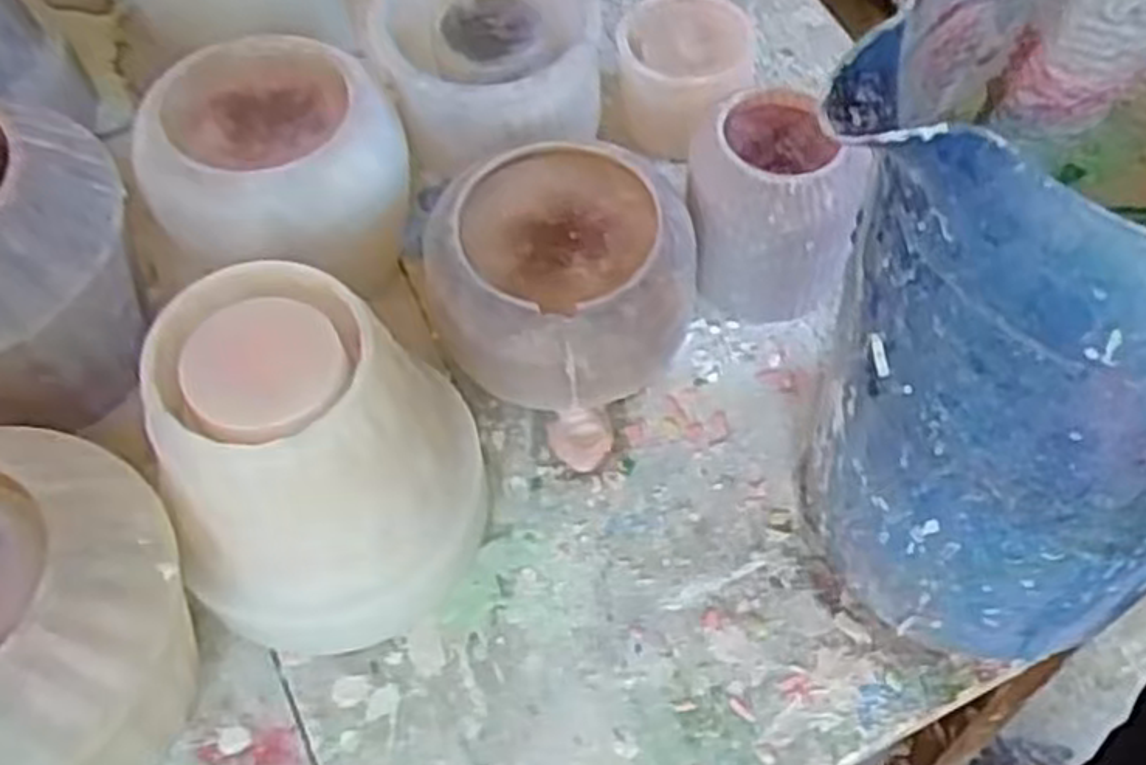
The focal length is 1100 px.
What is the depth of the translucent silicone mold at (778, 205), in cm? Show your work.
Edges: (778, 87), (778, 321)
True size ≈ 10.2 cm
Size in the image = 321 − 87 = 234 px
Distance from the camera = focal length × true size / size in the image = 1100 × 10.2 / 234 = 47.9 cm
